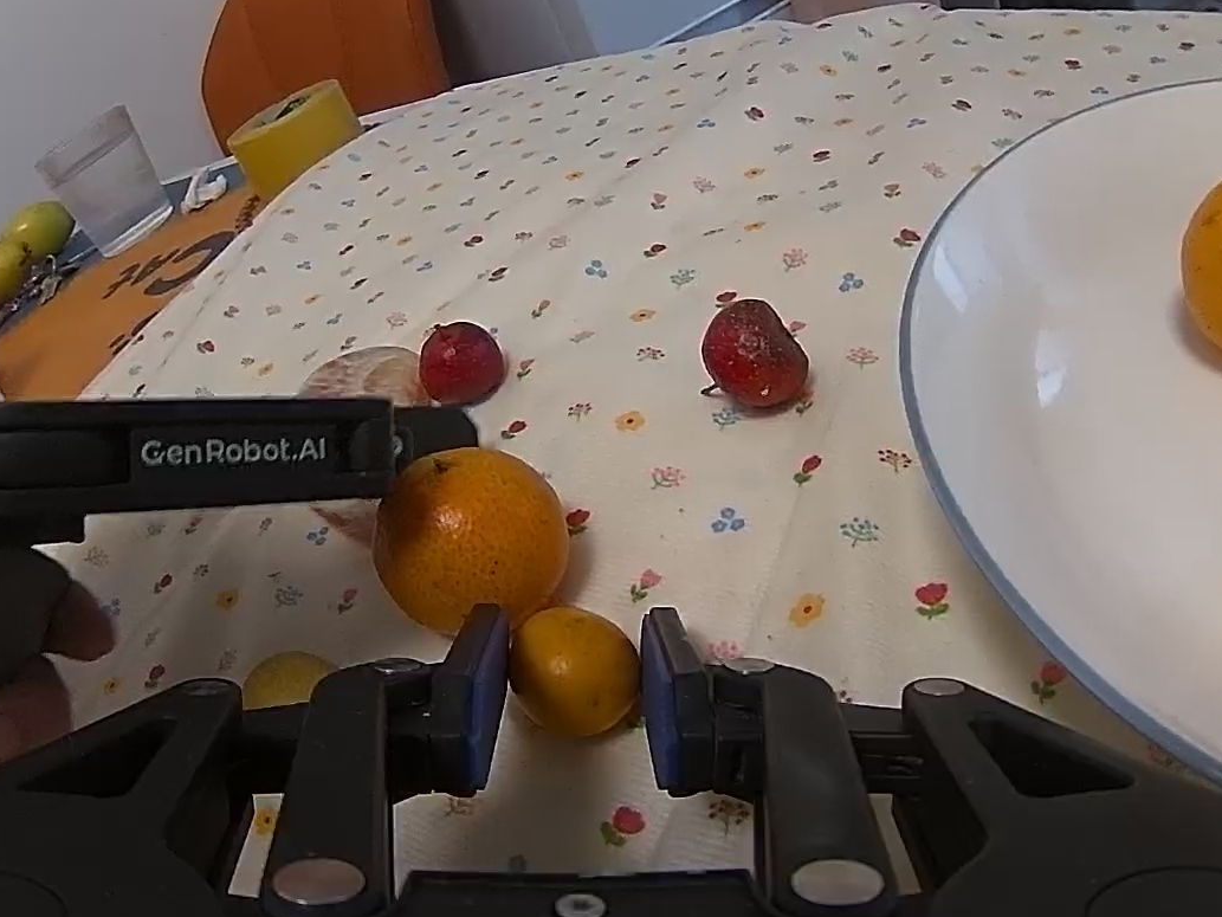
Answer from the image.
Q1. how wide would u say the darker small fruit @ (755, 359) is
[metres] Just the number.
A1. 0.021

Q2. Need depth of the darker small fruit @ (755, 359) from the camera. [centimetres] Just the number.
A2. 20.4

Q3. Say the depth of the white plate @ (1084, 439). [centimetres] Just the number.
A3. 15.9

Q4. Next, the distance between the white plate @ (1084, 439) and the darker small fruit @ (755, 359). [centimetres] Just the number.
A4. 7.8

